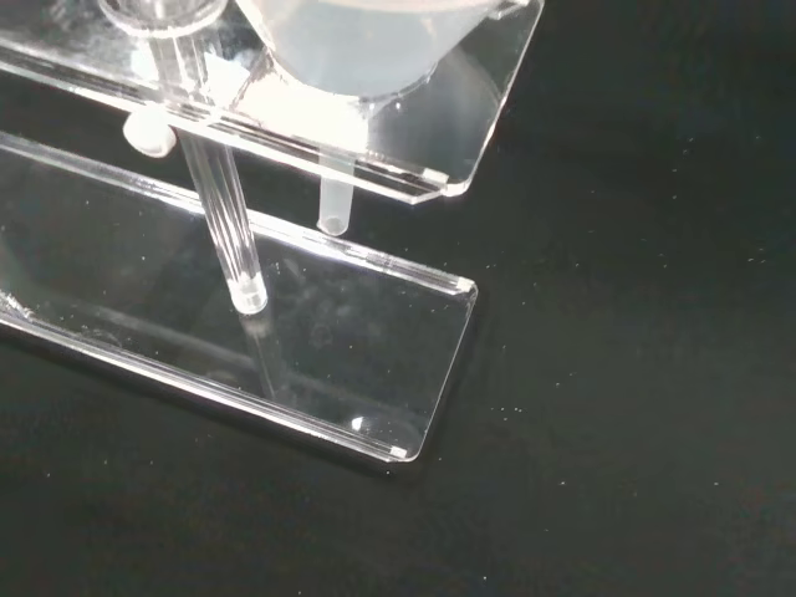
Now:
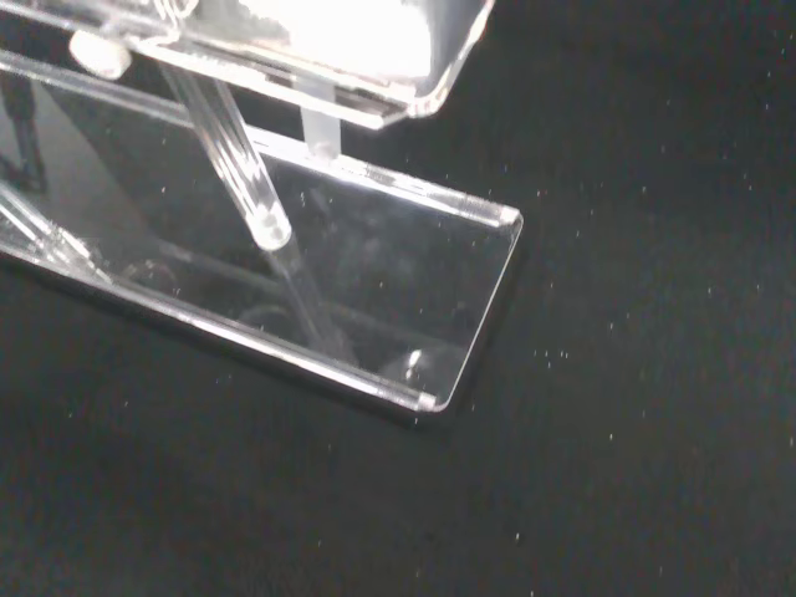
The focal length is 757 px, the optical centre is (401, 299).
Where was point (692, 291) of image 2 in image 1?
[624, 353]
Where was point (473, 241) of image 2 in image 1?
[433, 308]
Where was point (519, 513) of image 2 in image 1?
[485, 553]
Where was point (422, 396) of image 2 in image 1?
[393, 448]
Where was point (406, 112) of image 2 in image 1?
[438, 193]
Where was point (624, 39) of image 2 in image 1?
[556, 137]
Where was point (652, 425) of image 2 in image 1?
[597, 471]
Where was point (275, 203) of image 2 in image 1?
[257, 271]
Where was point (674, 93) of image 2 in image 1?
[600, 184]
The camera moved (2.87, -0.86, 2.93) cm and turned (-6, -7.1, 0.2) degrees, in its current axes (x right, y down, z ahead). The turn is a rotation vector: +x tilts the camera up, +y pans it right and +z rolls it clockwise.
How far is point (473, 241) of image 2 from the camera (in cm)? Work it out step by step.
Same point in image 1: (433, 308)
Lens distortion: small
Corrected for the turn = (433, 308) rotated by (6, 7.1, -0.2) degrees = (528, 228)
Disparity in x = 528 - 473 = 55 px
Pixels from centre = 528 - 401 = 127 px
Depth = (focal length · move right - pixels from centre · move ahead) / disparity = (757 · 2.87 - 127 · 2.93) / 55 = (2172.59 - 372.11) / 55 = 1800.48 / 55 = 32.7 cm
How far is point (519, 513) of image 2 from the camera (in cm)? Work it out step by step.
Same point in image 1: (485, 553)
Lens distortion: small
Corrected for the turn = (485, 553) rotated by (6, 7.1, -0.2) degrees = (579, 471)
Disparity in x = 579 - 519 = 60 px
Pixels from centre = 579 - 401 = 178 px
Depth = (focal length · move right - pixels from centre · move ahead) / disparity = (757 · 2.87 - 178 · 2.93) / 60 = (2172.59 - 521.54) / 60 = 1651.05 / 60 = 27.5 cm
